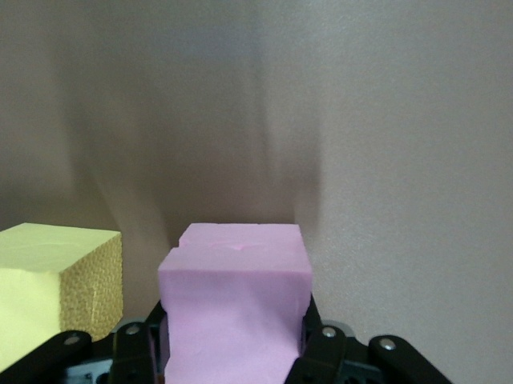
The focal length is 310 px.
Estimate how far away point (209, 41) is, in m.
0.166
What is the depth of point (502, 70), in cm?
16.0
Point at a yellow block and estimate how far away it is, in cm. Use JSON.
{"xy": [61, 286], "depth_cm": 13.7}
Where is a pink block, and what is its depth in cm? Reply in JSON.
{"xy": [236, 282], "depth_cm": 12.1}
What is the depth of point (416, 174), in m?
0.173
